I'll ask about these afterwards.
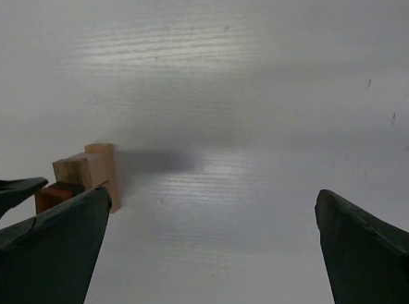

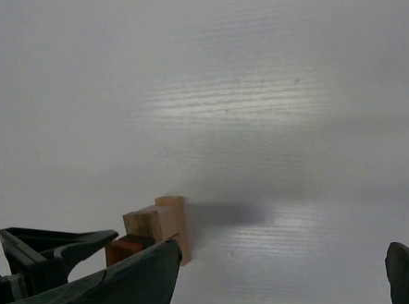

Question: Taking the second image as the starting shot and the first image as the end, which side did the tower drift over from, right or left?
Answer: right

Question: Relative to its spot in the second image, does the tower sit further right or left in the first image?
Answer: left

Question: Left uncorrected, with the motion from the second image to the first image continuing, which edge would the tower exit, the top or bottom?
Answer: top

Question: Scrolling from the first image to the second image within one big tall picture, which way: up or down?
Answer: up

